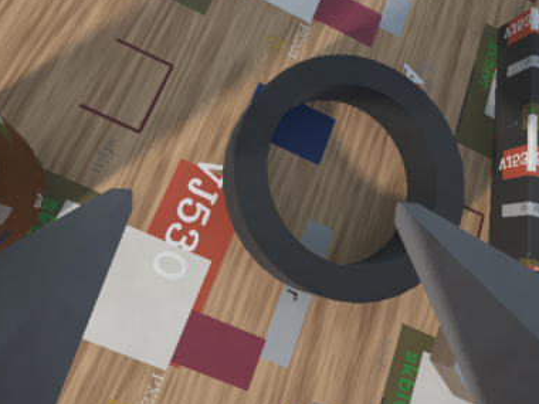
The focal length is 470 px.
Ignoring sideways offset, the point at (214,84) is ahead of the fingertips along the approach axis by 6.6 cm.
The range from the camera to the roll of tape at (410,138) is 21.5 cm.
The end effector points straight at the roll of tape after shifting 6.8 cm right and 0.3 cm up.
